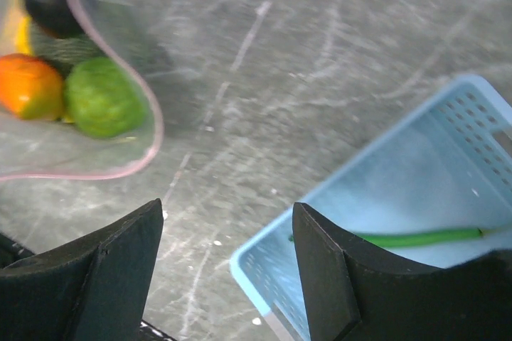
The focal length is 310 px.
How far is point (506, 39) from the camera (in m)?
0.356
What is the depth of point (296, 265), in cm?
37.2
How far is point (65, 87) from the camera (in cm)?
27.1
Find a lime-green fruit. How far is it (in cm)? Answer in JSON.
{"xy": [104, 103], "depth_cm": 26.1}
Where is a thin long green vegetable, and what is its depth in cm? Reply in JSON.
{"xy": [448, 234], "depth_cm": 34.7}
